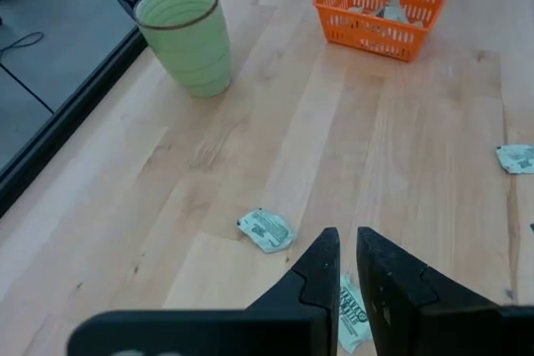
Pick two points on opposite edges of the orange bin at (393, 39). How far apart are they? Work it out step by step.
True span ≈ 13.8 cm
Edge pixels: (323, 30), (430, 30)
Apparent span = 430 − 323 = 107 px
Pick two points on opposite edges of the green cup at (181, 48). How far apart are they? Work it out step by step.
True span ≈ 8.1 cm
Edge pixels: (151, 48), (229, 48)
Apparent span = 229 − 151 = 78 px
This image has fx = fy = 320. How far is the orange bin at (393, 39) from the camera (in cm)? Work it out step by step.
Distance = focal length × true span / apparent span = 320 × 13.8 / 107 = 41.3 cm
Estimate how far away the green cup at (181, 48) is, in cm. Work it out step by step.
Distance = focal length × true span / apparent span = 320 × 8.1 / 78 = 33.2 cm
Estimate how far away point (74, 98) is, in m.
0.385
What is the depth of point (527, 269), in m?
0.267
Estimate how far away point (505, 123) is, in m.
0.352
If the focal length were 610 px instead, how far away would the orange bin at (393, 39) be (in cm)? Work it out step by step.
Distance = focal length × true span / apparent span = 610 × 13.8 / 107 = 78.7 cm
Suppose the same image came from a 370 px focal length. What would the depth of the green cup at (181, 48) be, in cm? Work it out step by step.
Distance = focal length × true span / apparent span = 370 × 8.1 / 78 = 38.4 cm
